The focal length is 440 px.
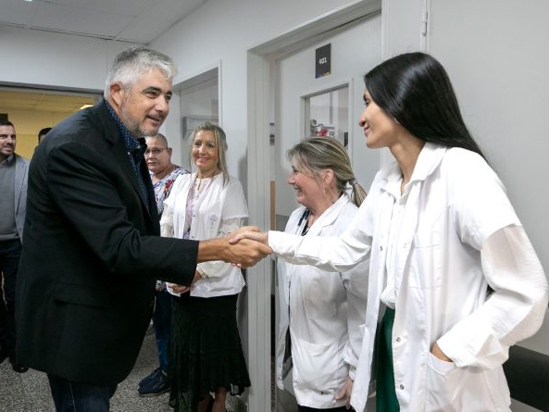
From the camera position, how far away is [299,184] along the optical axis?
5.85 feet

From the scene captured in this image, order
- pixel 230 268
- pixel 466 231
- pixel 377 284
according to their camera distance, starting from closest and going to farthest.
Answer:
1. pixel 466 231
2. pixel 377 284
3. pixel 230 268

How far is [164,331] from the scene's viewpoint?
3.10 metres

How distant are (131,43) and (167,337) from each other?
275cm

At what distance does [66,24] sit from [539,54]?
353 cm

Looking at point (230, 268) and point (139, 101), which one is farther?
point (230, 268)

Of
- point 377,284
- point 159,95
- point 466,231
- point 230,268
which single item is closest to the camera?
point 466,231

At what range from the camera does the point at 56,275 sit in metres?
1.29

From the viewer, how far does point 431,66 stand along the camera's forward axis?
1.12 meters

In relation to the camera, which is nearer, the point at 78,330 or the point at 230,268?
the point at 78,330

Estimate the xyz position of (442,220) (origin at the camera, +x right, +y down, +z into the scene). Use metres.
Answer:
(0.41, 0.04, 1.06)

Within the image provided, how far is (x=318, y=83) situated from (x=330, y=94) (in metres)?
0.12

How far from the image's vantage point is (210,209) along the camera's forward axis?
2.48 m

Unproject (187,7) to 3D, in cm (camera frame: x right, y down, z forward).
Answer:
(-64, -147, 320)

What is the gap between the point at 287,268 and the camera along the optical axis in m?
1.86

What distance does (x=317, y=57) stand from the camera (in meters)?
2.30

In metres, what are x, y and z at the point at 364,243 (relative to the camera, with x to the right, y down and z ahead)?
(0.30, 0.13, 1.46)

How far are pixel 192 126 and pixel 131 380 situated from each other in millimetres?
2125

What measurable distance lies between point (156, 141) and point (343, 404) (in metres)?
2.18

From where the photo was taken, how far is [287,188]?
102 inches

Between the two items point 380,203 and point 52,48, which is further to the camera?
point 52,48

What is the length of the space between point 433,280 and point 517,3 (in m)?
0.89

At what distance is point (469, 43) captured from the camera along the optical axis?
1.45m
